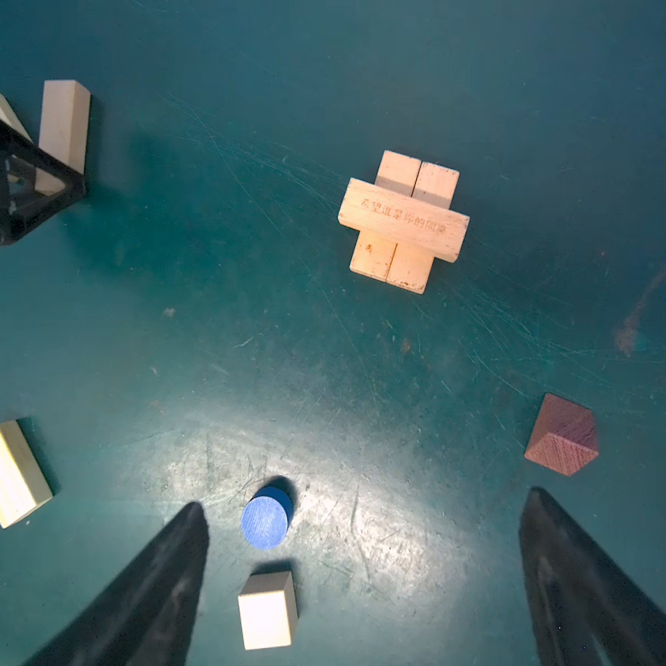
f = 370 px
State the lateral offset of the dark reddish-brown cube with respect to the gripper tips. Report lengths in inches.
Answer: right: 5
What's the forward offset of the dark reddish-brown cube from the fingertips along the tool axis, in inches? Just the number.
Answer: 4
